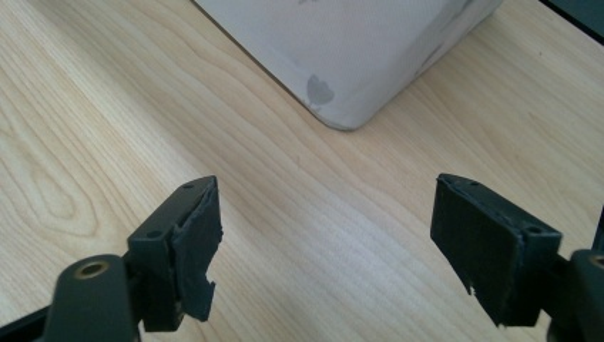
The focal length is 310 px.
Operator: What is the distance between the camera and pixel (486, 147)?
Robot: 22.8 centimeters
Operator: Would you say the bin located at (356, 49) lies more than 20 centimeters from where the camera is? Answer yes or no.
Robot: no
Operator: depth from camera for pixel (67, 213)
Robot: 14.4 centimeters
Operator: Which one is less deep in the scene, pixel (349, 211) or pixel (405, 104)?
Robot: pixel (349, 211)
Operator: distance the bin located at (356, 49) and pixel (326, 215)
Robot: 8.9 centimeters
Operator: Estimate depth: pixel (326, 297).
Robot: 15.6 centimeters
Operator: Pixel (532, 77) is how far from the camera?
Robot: 27.9 centimeters
